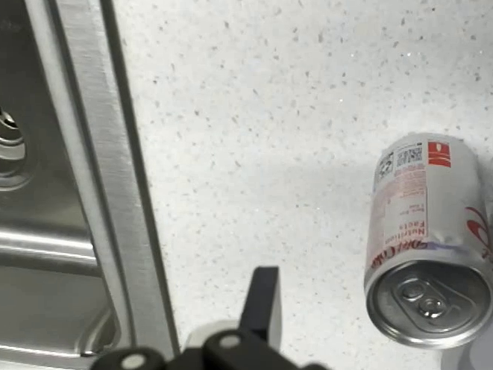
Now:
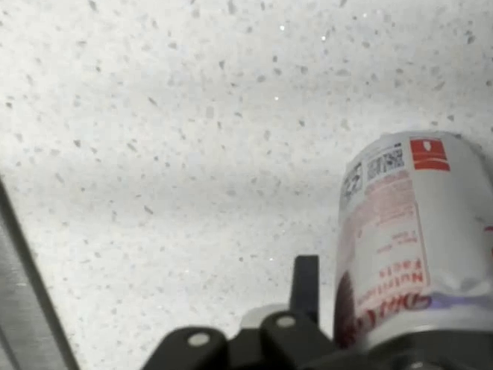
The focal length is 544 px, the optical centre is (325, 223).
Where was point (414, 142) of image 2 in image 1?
[430, 143]
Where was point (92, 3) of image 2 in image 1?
[226, 23]
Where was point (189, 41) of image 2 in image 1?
[288, 56]
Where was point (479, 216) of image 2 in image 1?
[463, 199]
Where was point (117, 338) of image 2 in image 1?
[197, 251]
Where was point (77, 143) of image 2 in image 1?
[196, 113]
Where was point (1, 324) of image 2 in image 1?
[115, 231]
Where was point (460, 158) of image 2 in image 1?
[460, 157]
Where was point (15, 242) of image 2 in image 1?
[138, 174]
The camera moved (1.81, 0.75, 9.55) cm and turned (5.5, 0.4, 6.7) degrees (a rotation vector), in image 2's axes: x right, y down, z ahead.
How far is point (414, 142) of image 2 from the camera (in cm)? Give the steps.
Same point in image 1: (430, 143)
Lens distortion: small
Corrected for the turn = (430, 143) rotated by (-5.5, -0.4, -6.7) degrees = (418, 184)
Disparity in y = 184 − 142 = 42 px
Pixels from centre = 184 − 223 = -39 px
Depth = (focal length × move down − pixels from centre × move ahead) / disparity = (544 × 0.75 − (-39) × 9.55) / 42 = (408 − (-372.45)) / 42 = 780.45 / 42 = 18.6 cm
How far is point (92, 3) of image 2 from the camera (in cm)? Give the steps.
Same point in image 1: (226, 23)
Lens distortion: small
Corrected for the turn = (226, 23) rotated by (-5.5, -0.4, -6.7) degrees = (206, 93)
Disparity in x = 206 − 92 = 114 px
Pixels from centre = 206 − 325 = -119 px
Depth = (focal length × move right − pixels from centre × move ahead) / disparity = (544 × 1.81 − (-119) × 9.55) / 114 = (984.64 − (-1136.45)) / 114 = 2121.09 / 114 = 18.6 cm
